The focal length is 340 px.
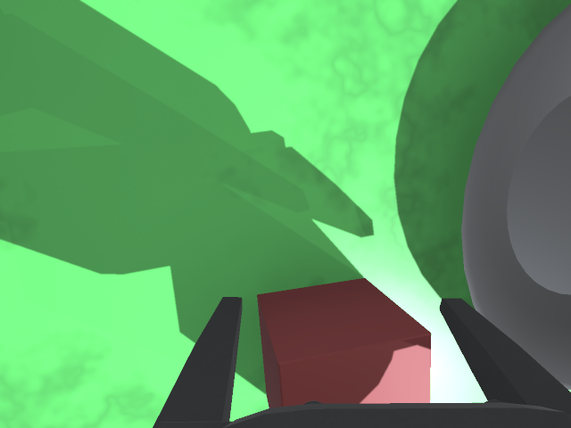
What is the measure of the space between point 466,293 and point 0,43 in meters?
0.201

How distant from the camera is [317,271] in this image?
5.52 inches

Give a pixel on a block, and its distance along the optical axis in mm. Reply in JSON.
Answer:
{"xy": [342, 347], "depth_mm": 97}

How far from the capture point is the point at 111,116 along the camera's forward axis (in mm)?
114

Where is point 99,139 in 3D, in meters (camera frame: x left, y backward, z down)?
(0.063, -0.115, -0.025)

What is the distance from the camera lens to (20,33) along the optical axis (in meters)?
0.105

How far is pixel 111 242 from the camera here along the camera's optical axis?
0.122 metres

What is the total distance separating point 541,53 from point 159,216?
148 mm

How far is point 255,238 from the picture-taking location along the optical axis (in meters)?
0.132

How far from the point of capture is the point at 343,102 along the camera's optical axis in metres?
0.130

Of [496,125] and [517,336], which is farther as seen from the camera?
[517,336]

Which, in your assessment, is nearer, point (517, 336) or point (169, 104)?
point (169, 104)

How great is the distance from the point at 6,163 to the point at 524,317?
0.689 ft

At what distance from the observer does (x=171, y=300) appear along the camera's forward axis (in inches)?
5.11

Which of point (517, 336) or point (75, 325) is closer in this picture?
point (75, 325)

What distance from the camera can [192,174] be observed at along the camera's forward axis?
0.123 meters

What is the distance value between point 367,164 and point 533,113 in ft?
0.238

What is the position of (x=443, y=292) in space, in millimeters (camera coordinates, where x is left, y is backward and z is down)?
(-72, -155, 36)
